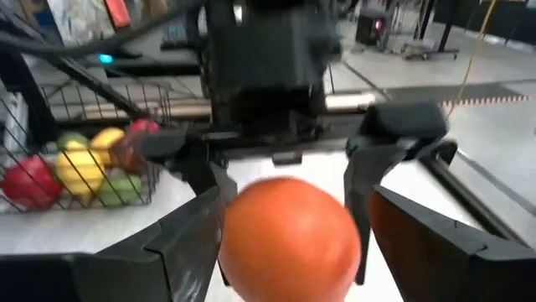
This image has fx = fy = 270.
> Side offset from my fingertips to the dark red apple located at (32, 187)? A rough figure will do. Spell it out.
thirty-three centimetres left
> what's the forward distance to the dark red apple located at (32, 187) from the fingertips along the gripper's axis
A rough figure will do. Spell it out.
twenty-three centimetres
